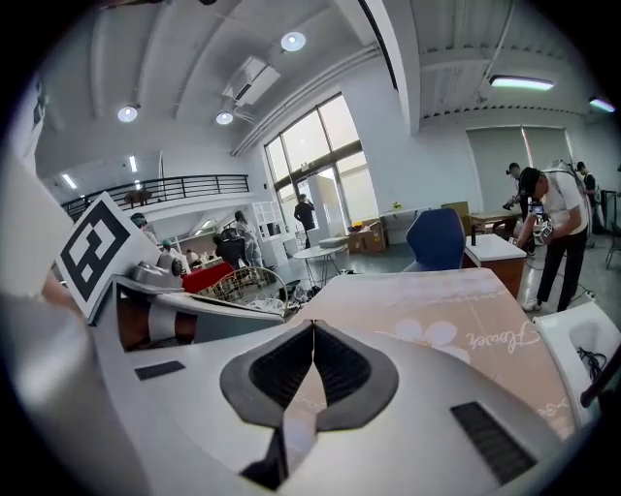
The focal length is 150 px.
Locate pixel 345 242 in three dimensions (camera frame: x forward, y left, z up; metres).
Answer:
(1.359, -0.309, 0.058)

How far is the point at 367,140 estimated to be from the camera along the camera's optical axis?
9.673ft

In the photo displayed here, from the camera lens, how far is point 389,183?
2984mm

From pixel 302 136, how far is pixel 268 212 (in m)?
2.779

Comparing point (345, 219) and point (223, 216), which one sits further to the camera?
point (223, 216)

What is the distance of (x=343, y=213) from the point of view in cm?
405.8

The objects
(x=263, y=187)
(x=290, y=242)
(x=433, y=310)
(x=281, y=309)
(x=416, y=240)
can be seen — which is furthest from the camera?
(x=263, y=187)

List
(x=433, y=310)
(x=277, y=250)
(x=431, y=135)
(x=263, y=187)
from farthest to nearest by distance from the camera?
(x=263, y=187), (x=277, y=250), (x=431, y=135), (x=433, y=310)

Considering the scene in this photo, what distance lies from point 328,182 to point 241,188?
3.999 metres

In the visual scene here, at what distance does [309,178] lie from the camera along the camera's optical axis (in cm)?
301.2

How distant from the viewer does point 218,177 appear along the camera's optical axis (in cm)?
461.5

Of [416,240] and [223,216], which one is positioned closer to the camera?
[416,240]

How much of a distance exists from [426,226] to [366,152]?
3.083 metres

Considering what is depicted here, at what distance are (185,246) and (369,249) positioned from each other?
682.2 centimetres

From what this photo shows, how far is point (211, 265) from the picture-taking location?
154.9 centimetres

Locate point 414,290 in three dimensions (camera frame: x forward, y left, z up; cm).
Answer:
(39.6, -31.7, -13.0)

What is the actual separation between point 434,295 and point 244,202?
6221mm

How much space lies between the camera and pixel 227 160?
4865mm

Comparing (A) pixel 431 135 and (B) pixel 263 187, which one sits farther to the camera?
(B) pixel 263 187

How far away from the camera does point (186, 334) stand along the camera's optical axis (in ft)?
0.221

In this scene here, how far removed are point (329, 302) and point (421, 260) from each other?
963mm

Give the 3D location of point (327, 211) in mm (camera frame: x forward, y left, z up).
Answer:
(3168, -317, 822)

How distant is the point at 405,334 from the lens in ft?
0.858
